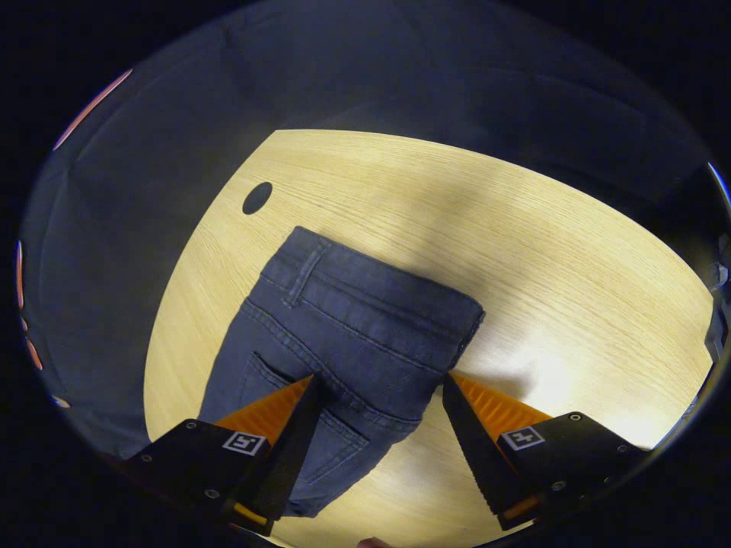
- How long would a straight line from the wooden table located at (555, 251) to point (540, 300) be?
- My estimate is 4.4 cm.
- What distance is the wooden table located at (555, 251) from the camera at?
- It's 13.7 cm away.
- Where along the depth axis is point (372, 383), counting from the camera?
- About 14.2 cm from the camera.
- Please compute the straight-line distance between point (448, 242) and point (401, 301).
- About 6.2 cm, straight-line.
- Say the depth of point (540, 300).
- It's 13.2 cm away.
